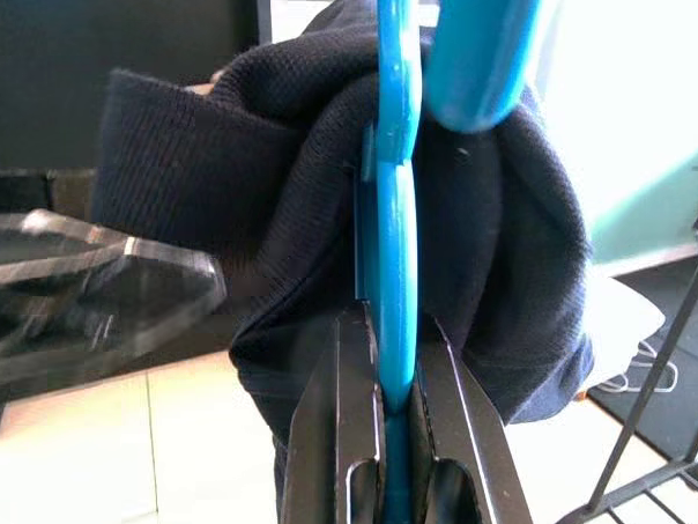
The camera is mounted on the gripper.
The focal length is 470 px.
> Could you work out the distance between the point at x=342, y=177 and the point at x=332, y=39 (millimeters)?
27 millimeters
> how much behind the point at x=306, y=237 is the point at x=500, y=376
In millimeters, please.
23 millimeters
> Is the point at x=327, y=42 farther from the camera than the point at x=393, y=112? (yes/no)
yes
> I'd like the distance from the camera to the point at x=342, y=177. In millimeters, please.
95 millimeters
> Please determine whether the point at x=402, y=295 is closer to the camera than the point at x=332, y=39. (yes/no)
yes
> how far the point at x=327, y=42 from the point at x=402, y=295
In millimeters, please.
54 millimeters
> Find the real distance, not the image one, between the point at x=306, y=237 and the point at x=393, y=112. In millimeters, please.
39 millimeters
